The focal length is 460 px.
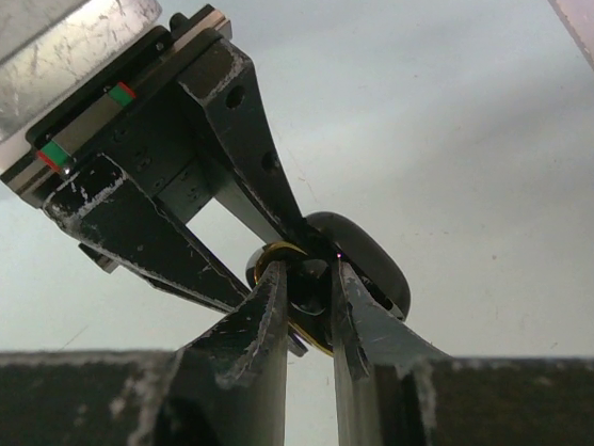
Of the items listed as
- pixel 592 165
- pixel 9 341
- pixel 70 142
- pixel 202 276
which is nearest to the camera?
pixel 70 142

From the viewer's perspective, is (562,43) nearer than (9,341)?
No

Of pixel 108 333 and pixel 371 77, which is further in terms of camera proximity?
pixel 371 77

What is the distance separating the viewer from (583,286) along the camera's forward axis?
47.3 cm

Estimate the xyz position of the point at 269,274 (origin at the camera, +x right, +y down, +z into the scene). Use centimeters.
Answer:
(-0.8, 1.4, 12.8)

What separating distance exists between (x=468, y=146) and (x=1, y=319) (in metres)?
0.480

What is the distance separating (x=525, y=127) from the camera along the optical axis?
51.2 centimetres

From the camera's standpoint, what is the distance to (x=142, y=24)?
82 millimetres

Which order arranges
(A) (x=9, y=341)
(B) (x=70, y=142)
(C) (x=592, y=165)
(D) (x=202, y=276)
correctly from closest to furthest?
1. (B) (x=70, y=142)
2. (D) (x=202, y=276)
3. (A) (x=9, y=341)
4. (C) (x=592, y=165)

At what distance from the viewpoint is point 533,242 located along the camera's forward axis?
1.568ft

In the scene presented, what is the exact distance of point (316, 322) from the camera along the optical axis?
15.1cm

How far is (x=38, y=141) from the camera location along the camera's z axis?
0.123 meters

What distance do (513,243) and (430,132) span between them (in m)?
0.147

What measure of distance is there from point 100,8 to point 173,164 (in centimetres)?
8.9

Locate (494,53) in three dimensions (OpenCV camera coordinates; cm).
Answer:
(23.4, -20.0, 53.1)

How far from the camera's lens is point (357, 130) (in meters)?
0.482

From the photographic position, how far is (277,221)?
6.74 inches

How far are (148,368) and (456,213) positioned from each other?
1.557 feet

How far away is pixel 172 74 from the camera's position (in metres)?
0.129

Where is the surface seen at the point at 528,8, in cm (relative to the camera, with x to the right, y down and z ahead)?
(29.0, -26.9, 55.7)

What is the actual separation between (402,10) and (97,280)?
0.440 meters

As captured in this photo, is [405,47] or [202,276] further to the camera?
[405,47]

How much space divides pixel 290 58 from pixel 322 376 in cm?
32.7
